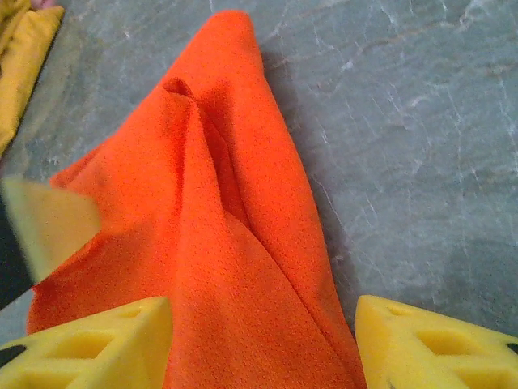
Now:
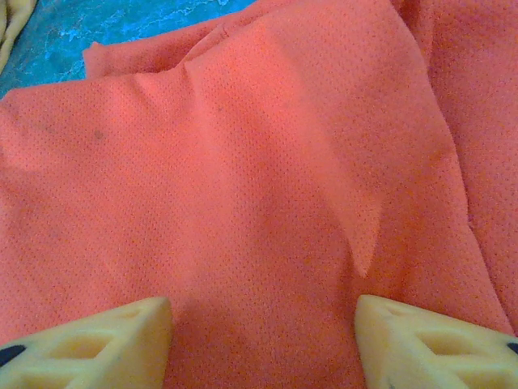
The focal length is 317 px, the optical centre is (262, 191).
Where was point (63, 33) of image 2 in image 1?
[50, 160]
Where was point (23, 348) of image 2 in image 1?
on the gripper
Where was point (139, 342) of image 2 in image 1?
on the gripper
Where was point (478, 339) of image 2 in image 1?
on the gripper
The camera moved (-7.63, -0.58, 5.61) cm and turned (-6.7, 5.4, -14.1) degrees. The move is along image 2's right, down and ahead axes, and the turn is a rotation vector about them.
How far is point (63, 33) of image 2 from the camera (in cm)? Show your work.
Match in image 1: (50, 160)
Lens distortion: small
With the camera's turn undone = (50, 160) rotated by (6.7, -5.4, 14.1) degrees = (17, 58)
Shift in x = 17 - 63 = -46 px
Pixels from centre = 17 - 262 = -245 px
Depth = (focal length * move right - pixels from centre * move ahead) / shift = (317 * (-7.63) - (-245) * 5.61) / (-46) = (-2418.71 - (-1374.45)) / (-46) = -1044.26 / (-46) = 22.7 cm
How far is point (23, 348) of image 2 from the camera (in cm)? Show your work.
Match in image 1: it moves with the camera, so can't triangulate
Estimated depth: about 6.4 cm
